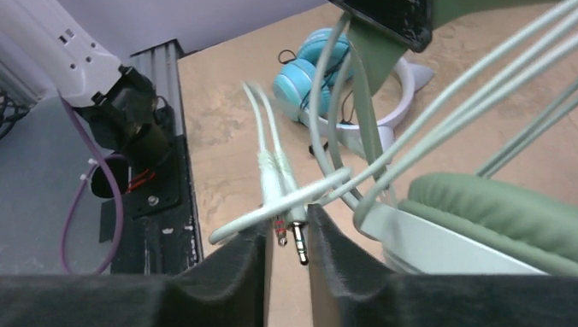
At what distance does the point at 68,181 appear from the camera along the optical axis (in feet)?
1.86

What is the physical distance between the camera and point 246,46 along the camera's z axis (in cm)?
67.9

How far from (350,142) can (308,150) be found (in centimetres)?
6.1

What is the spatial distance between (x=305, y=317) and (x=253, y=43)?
0.49 m

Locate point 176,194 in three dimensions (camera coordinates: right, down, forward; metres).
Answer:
(-0.150, 0.041, 0.496)

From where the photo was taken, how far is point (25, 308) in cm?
3.2

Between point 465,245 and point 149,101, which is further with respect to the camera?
point 149,101

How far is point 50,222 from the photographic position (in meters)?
0.53

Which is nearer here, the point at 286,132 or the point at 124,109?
the point at 124,109

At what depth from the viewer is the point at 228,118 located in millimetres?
577

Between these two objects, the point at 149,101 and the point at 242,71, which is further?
the point at 242,71

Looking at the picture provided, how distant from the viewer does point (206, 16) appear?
28.30 inches

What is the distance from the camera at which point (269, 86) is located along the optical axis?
0.60m

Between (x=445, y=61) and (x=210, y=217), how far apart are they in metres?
0.40

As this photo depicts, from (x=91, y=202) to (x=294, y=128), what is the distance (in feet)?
1.01

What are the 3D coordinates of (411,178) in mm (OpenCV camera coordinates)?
(146, 17, 439)

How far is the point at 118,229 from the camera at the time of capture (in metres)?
0.48

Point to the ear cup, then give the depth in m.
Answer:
(524, 218), 0.100 m
